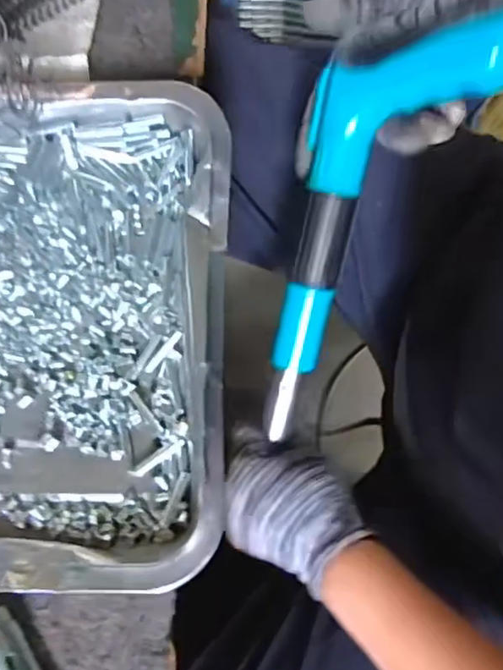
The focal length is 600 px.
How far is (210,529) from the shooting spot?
0.870 ft

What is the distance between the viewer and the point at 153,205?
329 millimetres

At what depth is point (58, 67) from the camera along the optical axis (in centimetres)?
34.5

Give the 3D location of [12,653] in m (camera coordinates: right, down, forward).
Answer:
(-0.111, 0.147, 0.266)

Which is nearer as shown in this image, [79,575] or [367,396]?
[79,575]

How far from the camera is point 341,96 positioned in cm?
35.8

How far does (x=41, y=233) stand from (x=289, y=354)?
0.178 meters

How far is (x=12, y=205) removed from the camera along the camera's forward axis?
321 millimetres

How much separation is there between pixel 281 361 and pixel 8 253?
189mm

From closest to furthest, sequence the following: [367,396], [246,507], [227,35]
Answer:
[246,507]
[227,35]
[367,396]

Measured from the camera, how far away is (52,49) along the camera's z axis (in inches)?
13.83

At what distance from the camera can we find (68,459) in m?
0.296

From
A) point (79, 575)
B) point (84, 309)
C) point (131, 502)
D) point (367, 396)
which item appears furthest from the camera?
point (367, 396)

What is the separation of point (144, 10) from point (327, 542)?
1.154ft

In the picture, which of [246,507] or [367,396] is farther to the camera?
[367,396]

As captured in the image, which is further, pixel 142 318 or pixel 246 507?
pixel 246 507

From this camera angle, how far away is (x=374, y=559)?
1.218 feet

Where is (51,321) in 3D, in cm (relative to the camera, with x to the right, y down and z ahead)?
(-10.9, -0.7, 31.6)

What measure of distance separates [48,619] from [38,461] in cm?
7.6

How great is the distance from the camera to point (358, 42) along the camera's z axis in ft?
1.203

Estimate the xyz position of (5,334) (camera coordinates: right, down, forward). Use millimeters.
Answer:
(-133, 0, 313)

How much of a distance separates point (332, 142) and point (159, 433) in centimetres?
20.3

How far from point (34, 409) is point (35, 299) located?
59 millimetres
